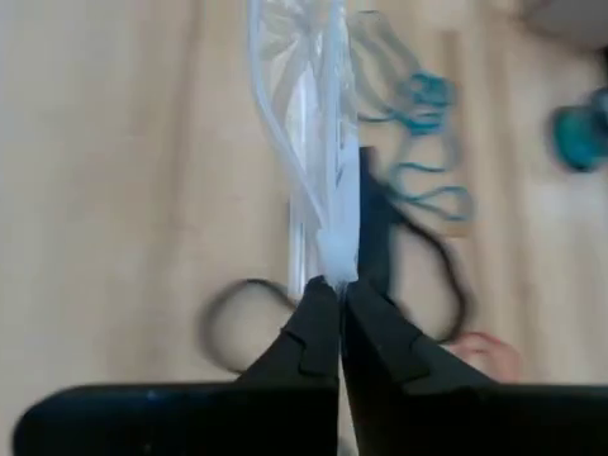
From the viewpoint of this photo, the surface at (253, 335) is 24.1 cm away.
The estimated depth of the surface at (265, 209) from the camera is 25.9 cm.
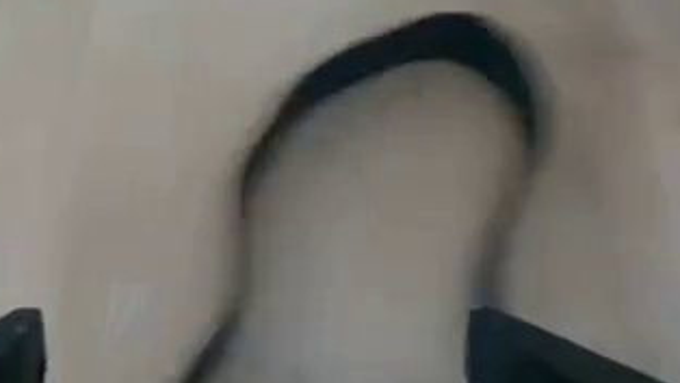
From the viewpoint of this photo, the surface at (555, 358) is 9.2 cm away.
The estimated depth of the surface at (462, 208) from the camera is 14.9 cm.
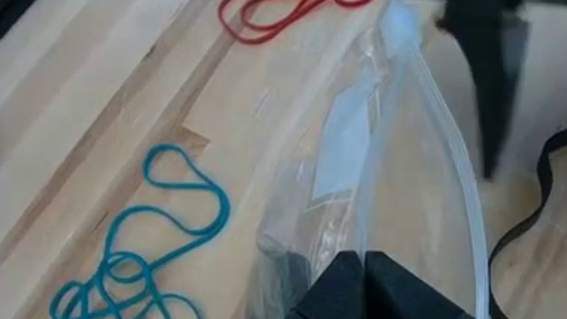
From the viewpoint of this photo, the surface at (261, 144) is 28.0 cm away.
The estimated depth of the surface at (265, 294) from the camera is 23.5 cm.
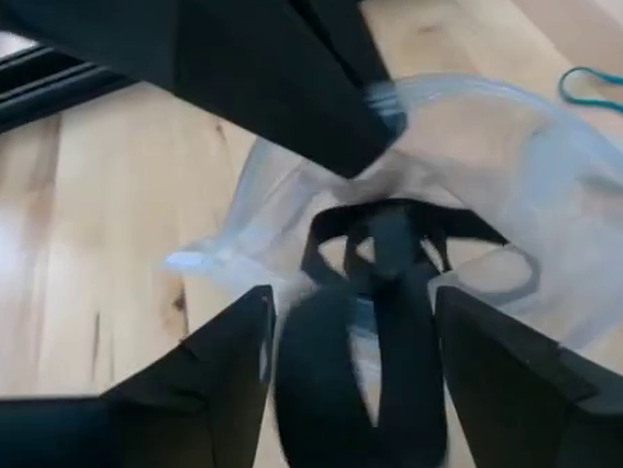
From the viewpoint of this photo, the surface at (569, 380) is 6.2 cm away.
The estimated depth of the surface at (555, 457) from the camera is 6.2 cm.
